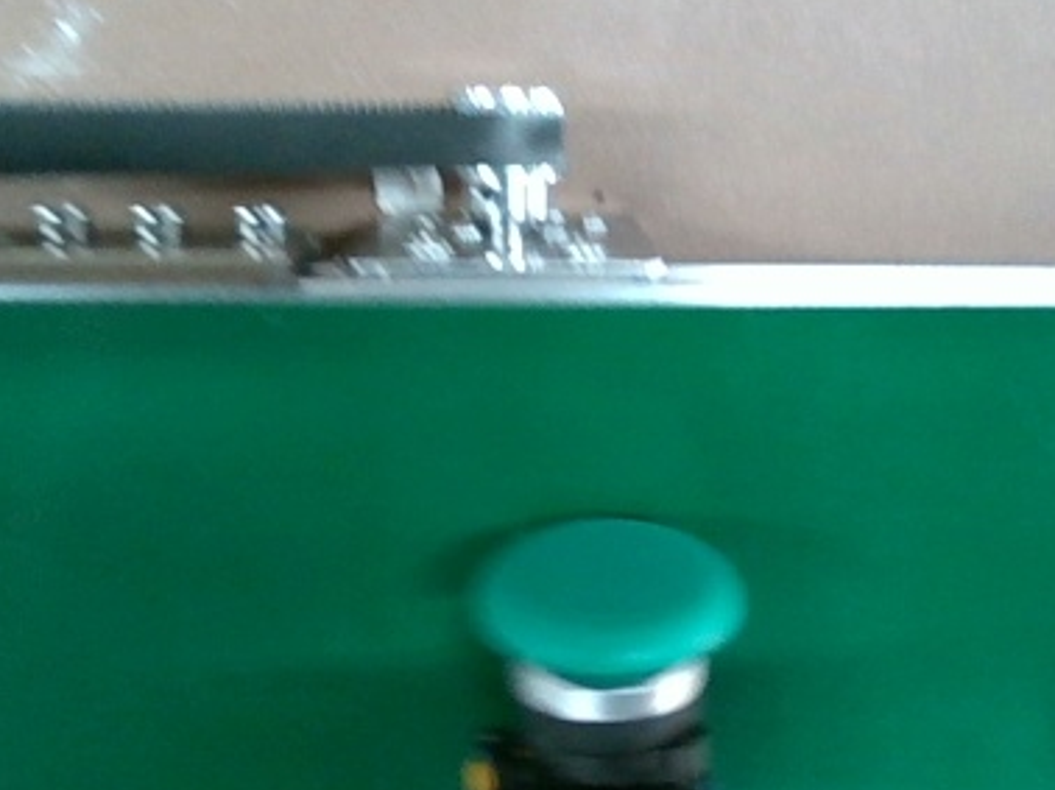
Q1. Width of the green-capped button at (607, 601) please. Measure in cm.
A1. 2.6 cm

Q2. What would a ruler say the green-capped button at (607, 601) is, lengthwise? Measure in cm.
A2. 4.4 cm

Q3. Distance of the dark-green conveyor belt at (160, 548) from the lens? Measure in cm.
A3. 17.0 cm

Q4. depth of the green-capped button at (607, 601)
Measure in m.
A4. 0.170 m

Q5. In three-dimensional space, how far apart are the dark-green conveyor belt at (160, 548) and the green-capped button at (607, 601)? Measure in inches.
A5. 2.8 in

